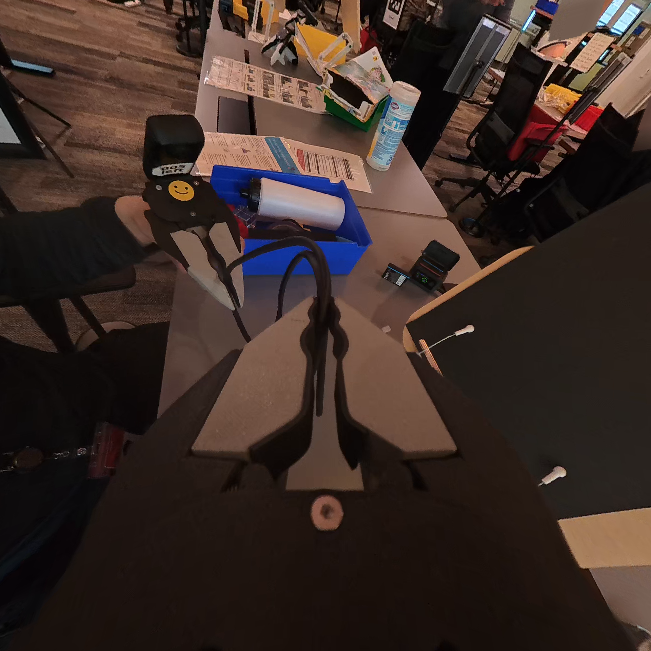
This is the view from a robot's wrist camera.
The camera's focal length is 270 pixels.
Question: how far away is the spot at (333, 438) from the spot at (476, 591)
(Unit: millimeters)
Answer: About 397 millimeters.

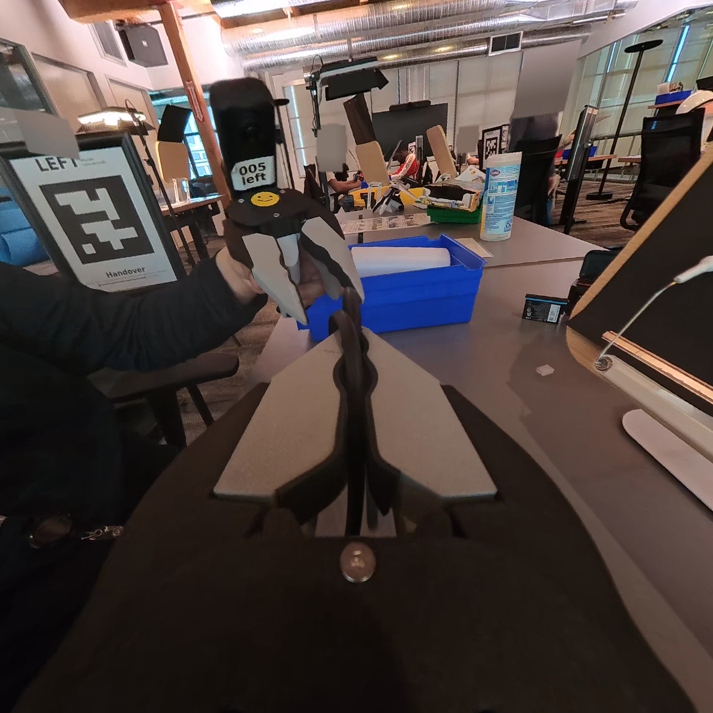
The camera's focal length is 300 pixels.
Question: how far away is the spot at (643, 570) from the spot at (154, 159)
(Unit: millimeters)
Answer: About 5738 millimeters.

